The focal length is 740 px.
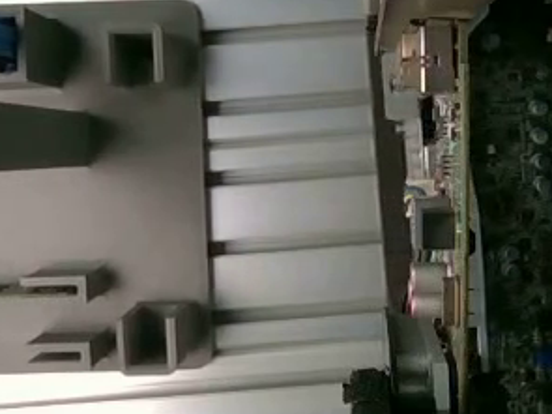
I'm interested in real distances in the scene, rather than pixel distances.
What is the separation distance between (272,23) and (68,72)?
0.382 ft

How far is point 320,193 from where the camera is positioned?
1.379ft

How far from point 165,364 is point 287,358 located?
71 millimetres

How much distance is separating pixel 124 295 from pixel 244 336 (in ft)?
0.23

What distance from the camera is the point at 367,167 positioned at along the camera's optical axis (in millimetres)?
415

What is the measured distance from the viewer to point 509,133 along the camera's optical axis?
0.39 meters

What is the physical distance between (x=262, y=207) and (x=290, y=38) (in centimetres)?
9.6

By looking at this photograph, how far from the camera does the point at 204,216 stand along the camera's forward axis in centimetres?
42.5

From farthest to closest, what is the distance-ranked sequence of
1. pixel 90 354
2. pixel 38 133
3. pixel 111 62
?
pixel 90 354
pixel 111 62
pixel 38 133

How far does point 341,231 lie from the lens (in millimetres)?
420

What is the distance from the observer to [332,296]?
0.42 metres

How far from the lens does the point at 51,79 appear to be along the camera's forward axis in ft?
1.36

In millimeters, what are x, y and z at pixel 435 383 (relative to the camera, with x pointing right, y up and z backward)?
(30, -34, -139)

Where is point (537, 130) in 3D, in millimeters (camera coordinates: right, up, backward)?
(139, 41, -377)

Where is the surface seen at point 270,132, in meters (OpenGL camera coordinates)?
(-0.002, 0.043, -0.421)

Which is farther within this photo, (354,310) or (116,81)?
(354,310)

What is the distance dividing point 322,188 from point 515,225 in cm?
11.0

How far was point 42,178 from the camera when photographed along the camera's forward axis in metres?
0.43

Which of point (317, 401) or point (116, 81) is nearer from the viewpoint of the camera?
point (116, 81)

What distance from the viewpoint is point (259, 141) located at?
0.42m

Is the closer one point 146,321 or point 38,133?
point 38,133

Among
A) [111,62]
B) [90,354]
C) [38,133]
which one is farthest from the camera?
[90,354]

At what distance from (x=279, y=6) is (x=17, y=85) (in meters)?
0.15
